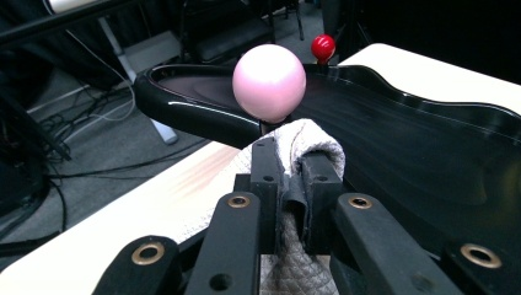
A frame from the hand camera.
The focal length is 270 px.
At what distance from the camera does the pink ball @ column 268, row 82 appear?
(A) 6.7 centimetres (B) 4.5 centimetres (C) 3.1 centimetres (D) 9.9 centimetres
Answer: (D)
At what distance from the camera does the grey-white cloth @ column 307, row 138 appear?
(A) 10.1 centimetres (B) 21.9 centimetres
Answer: (A)
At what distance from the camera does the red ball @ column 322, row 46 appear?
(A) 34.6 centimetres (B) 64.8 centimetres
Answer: (A)
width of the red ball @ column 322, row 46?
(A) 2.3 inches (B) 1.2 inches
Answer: (B)
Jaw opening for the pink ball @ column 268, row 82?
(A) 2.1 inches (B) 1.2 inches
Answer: (B)
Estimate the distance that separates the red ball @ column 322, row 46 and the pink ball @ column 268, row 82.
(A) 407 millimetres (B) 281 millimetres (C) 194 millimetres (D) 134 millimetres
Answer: (B)
